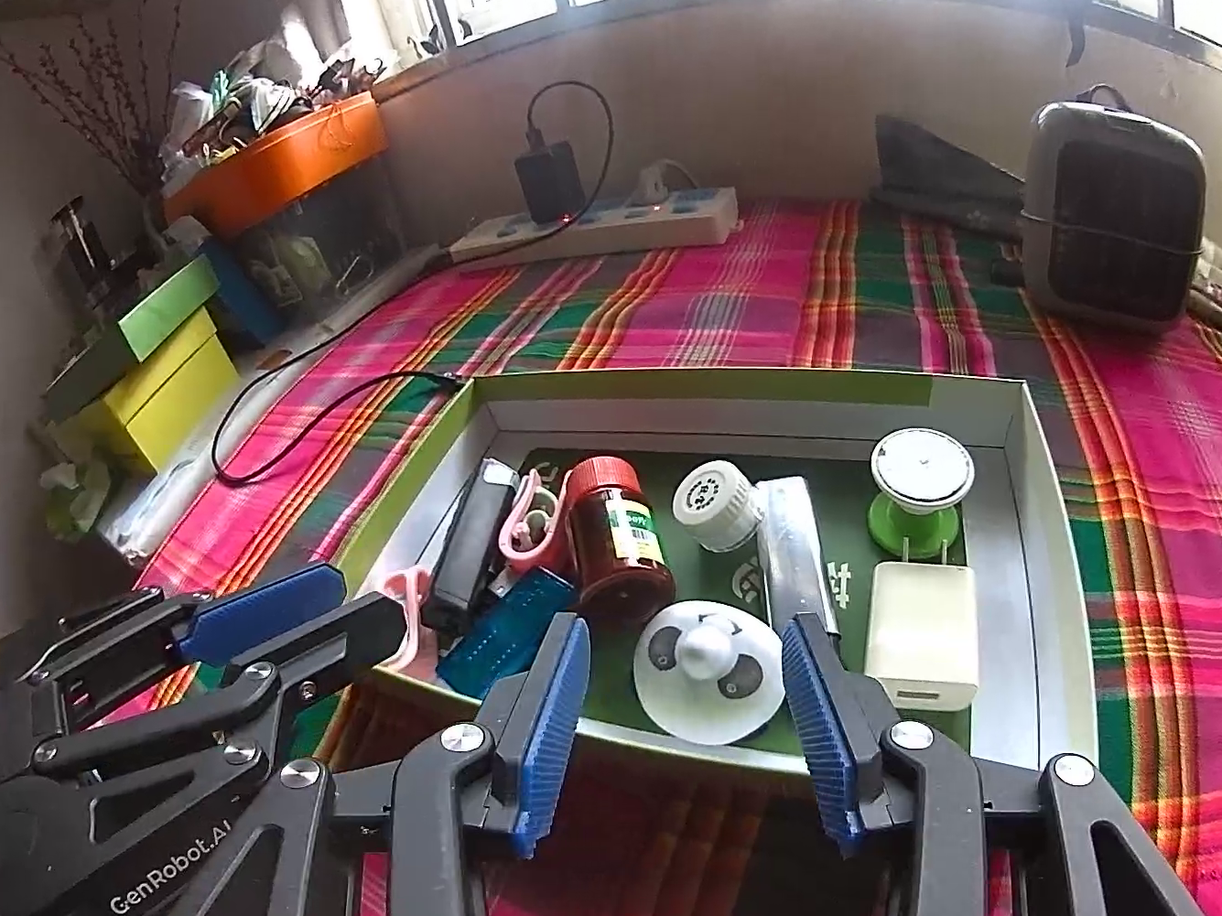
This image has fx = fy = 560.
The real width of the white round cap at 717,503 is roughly 31 mm.
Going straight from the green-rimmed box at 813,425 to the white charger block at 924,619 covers 99 mm.
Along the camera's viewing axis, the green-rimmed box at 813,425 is 221 mm out.
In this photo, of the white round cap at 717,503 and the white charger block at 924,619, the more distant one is the white round cap.
